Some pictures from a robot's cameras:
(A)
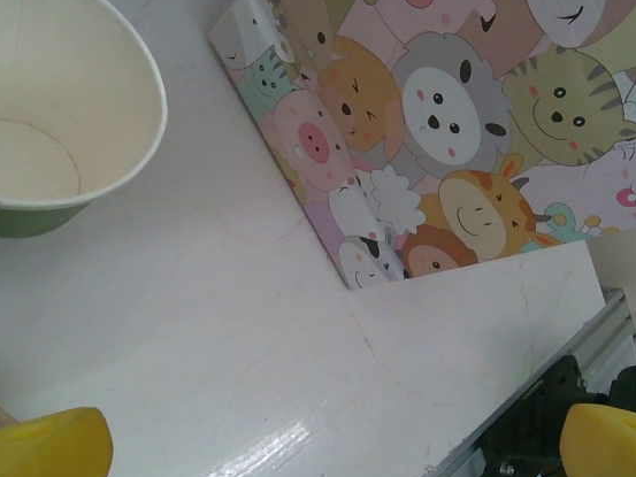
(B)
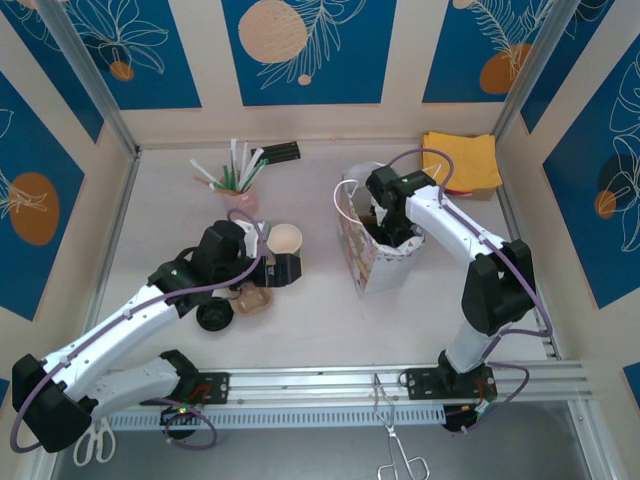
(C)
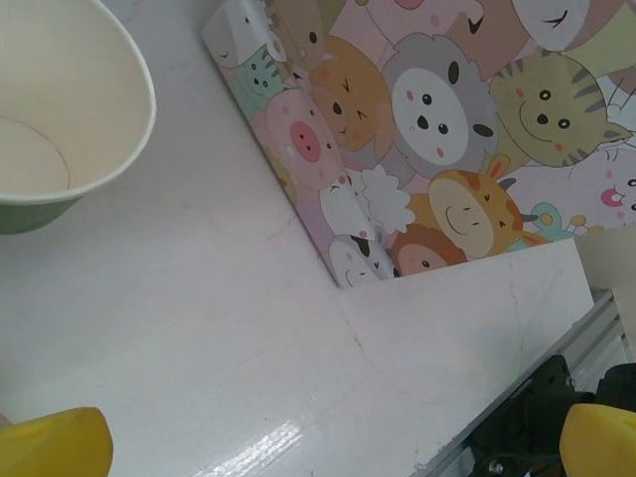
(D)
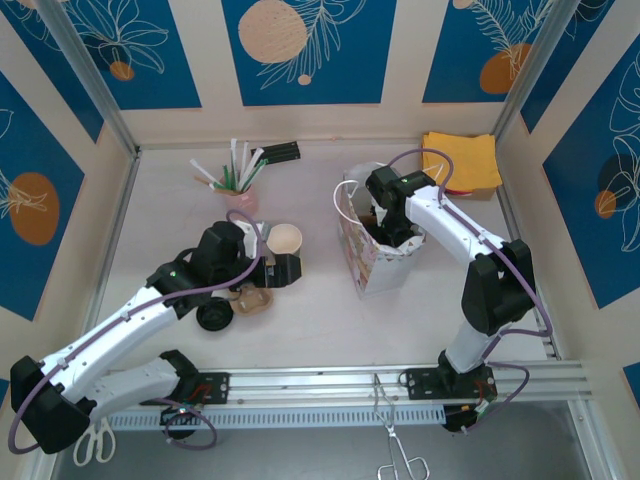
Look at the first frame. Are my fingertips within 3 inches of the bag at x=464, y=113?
Nope.
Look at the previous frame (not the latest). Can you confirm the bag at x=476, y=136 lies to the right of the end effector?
Yep.
